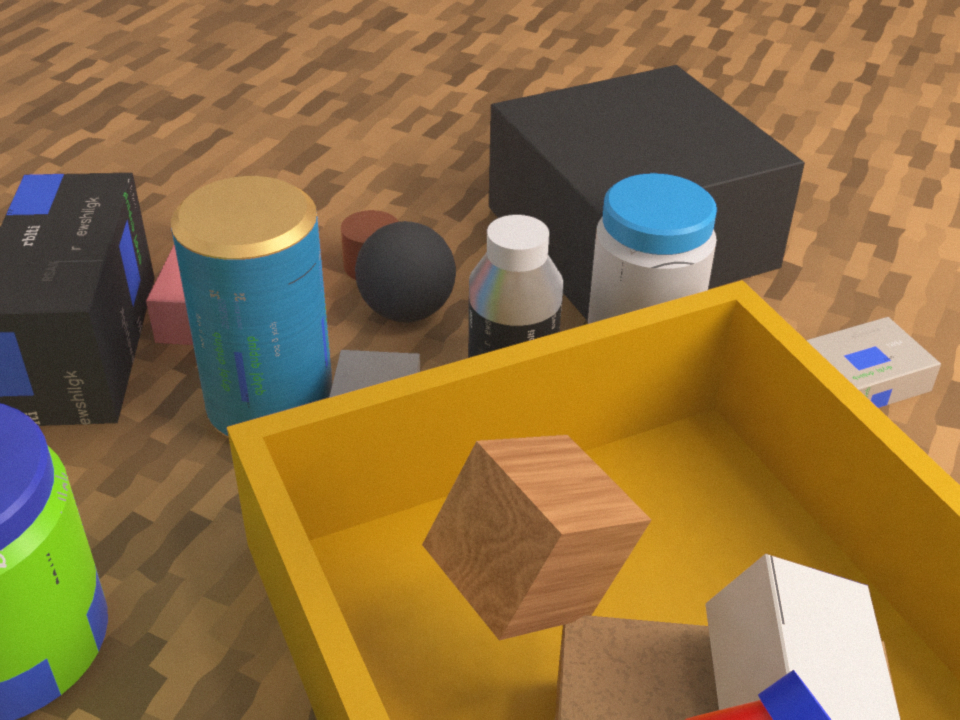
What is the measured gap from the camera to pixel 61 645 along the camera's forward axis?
0.45 metres

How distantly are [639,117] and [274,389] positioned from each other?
28.8cm

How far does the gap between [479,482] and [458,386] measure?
0.10 metres

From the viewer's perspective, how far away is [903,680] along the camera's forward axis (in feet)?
1.56

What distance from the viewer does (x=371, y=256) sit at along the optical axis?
62.7cm

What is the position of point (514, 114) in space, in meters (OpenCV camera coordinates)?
(0.021, -0.148, 0.693)

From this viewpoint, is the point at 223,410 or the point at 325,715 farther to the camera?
the point at 223,410

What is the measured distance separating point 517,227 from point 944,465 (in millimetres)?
246

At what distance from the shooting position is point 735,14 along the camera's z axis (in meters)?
0.99

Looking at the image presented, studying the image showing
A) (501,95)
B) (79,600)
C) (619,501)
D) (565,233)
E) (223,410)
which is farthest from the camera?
(501,95)

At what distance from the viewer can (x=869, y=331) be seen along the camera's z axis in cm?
62.5

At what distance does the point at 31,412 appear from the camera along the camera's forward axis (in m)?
0.58

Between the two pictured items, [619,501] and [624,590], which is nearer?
[619,501]

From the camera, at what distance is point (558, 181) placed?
0.65 meters

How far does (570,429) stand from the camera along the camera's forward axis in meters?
0.56

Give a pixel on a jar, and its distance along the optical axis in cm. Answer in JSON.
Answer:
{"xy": [651, 244], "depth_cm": 56.2}

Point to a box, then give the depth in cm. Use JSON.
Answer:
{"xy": [634, 135], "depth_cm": 67.6}

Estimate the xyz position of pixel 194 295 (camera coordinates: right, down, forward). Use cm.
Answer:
(-13.1, -3.0, 52.6)

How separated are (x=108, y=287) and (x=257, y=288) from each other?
111 mm
